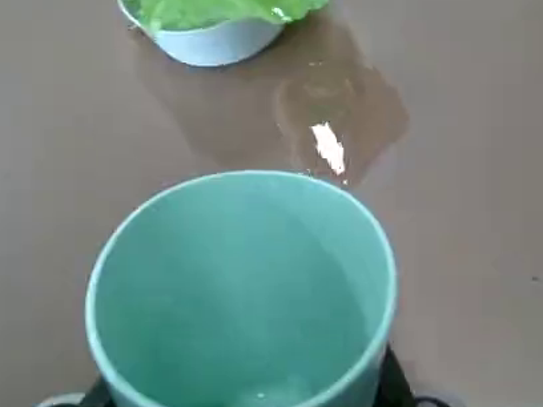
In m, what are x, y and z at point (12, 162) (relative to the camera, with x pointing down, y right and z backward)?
(-0.027, -0.170, -0.342)

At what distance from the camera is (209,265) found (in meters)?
0.149

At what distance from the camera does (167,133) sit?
1.070ft

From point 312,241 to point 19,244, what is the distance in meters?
0.234

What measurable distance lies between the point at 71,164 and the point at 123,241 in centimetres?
22.7

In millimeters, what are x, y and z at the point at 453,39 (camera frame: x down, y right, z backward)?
(-103, 114, -314)

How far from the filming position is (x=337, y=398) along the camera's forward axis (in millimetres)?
96

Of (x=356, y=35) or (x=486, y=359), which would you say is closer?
(x=486, y=359)

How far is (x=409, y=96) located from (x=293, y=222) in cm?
18.9

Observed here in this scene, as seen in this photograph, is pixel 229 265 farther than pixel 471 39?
No

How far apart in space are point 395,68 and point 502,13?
0.079 m

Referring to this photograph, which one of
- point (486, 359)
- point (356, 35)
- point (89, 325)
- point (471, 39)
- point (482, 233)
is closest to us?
point (89, 325)

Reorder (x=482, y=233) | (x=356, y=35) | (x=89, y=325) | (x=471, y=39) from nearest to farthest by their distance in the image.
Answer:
(x=89, y=325)
(x=482, y=233)
(x=471, y=39)
(x=356, y=35)

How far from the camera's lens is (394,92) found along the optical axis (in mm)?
305

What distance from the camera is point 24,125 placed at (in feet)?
1.165

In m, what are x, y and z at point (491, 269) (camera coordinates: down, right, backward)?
(0.032, 0.106, -0.247)

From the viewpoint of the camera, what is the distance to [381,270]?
0.120 meters

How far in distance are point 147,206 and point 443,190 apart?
186 millimetres

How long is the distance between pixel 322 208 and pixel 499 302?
0.147 m

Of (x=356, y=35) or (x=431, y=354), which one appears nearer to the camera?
(x=431, y=354)

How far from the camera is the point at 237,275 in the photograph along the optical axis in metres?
0.153

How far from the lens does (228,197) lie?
5.50 inches

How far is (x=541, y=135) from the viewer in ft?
0.894
